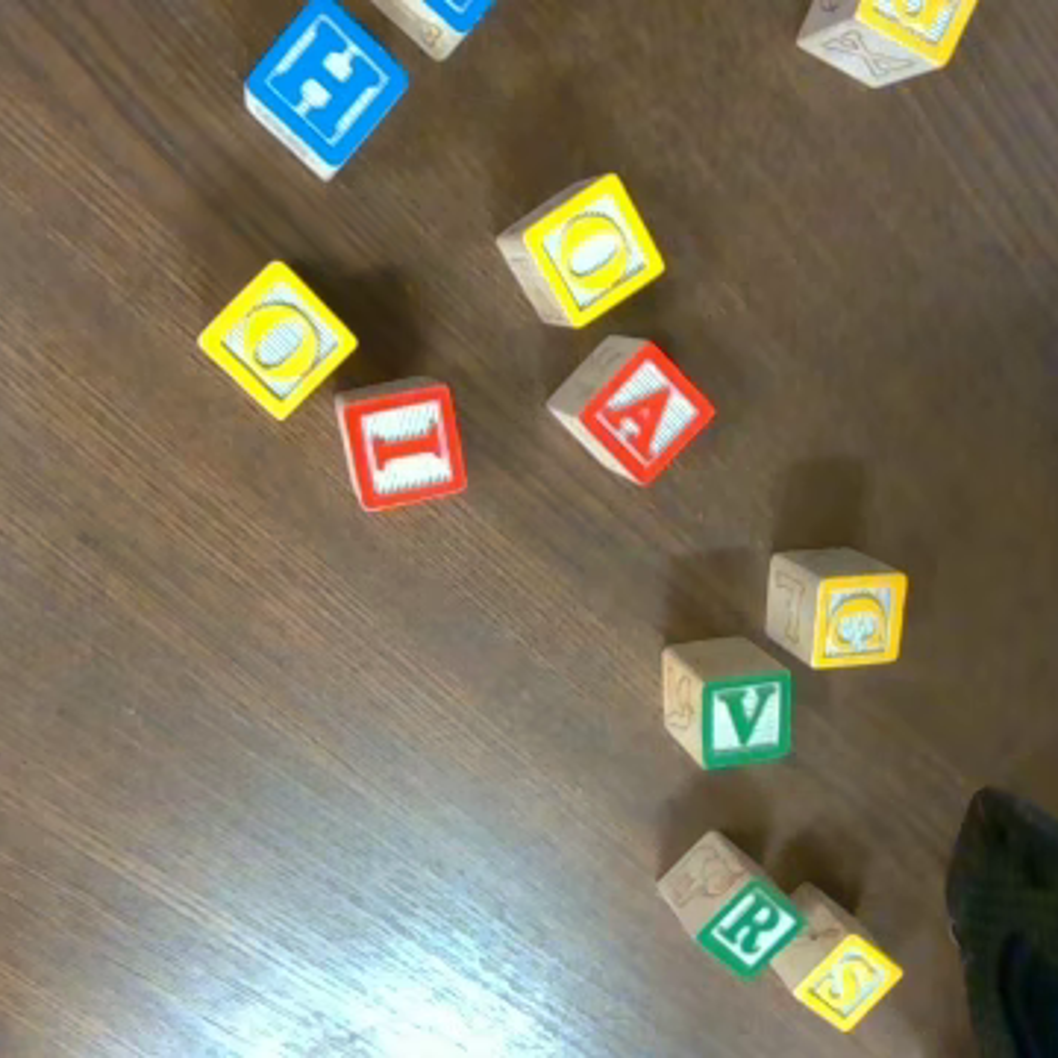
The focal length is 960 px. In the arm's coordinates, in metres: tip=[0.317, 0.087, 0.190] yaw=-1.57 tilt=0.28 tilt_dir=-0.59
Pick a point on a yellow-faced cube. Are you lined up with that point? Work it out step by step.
Yellow-faced cube: at (280, 342)
Spot straight below the gripper: (312, 494)
Gap right in the picture ≈ -0.009 m
Gap up in the picture ≈ 0.046 m
Picture right, in the arm's axes = (cos(yaw), sin(yaw)) = (cos(-1.57), sin(-1.57)) = (0.001, -1.000)
Picture up, in the arm's axes = (-sin(yaw), cos(yaw)) = (1.000, 0.001)
Move = gap right · picture right + gap up · picture up = -0.009 · (0.001, -1.000) + 0.046 · (1.000, 0.001) = (0.046, 0.009) m
Goal = tip + move = (0.317, 0.087) + (0.046, 0.009) = (0.363, 0.096) m
Length of the move = √(0.046² + 0.009²) = 0.047 m
Lined up (within 0.02 m)? 0.047 ≥ 0.02, so no
